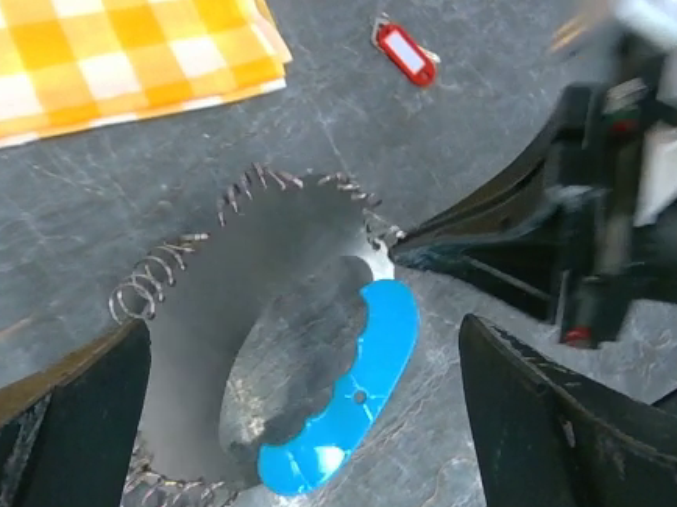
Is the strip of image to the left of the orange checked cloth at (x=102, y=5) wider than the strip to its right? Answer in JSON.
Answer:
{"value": "no"}
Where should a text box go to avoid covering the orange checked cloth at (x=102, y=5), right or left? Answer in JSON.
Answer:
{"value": "right"}
